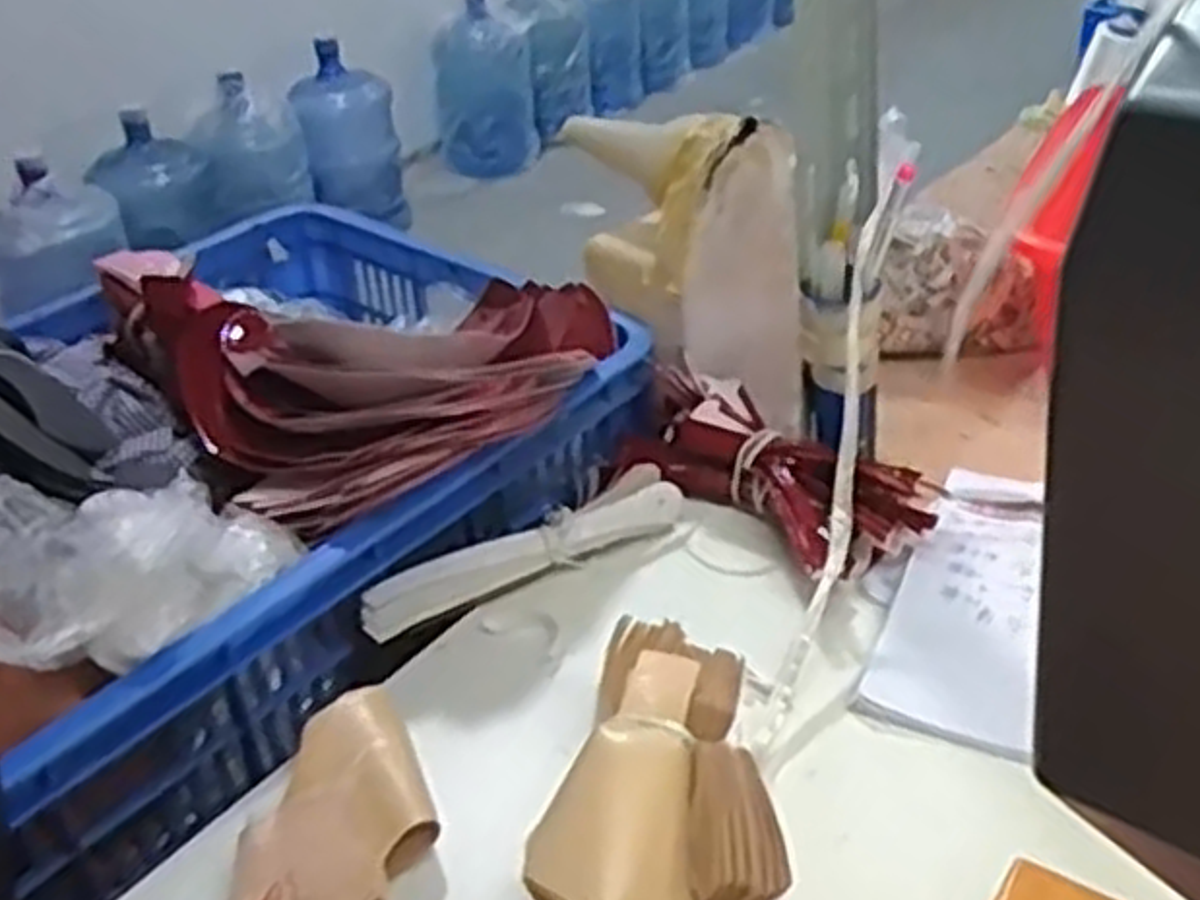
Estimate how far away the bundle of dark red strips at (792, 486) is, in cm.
75.3
